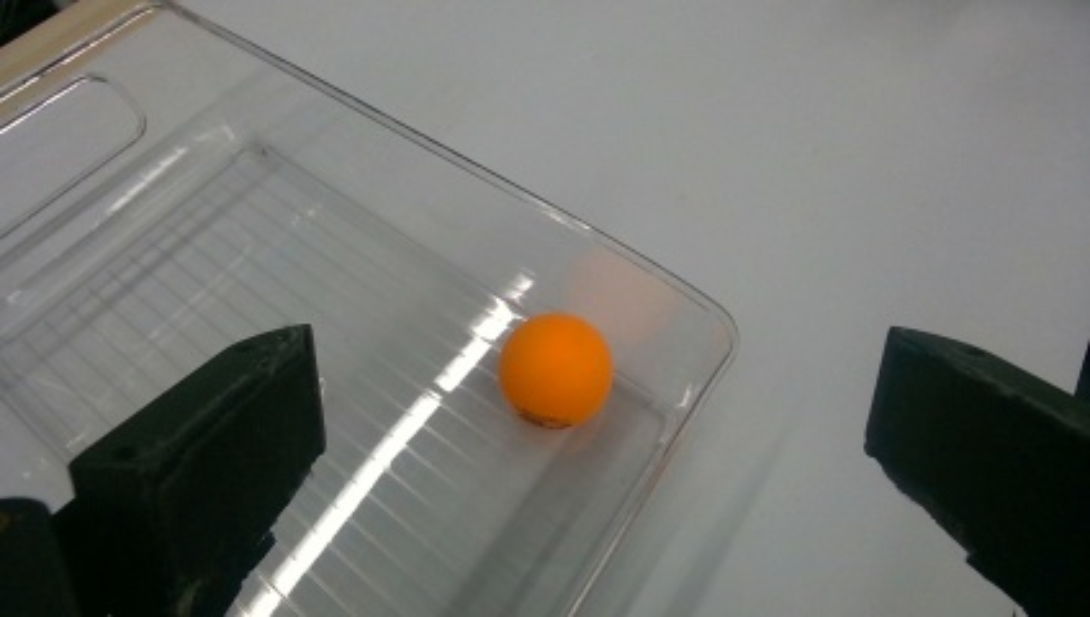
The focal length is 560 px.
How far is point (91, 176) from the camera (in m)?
0.284
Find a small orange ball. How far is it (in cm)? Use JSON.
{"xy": [553, 356], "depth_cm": 18.5}
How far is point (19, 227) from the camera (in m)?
0.270
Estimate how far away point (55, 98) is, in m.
0.310
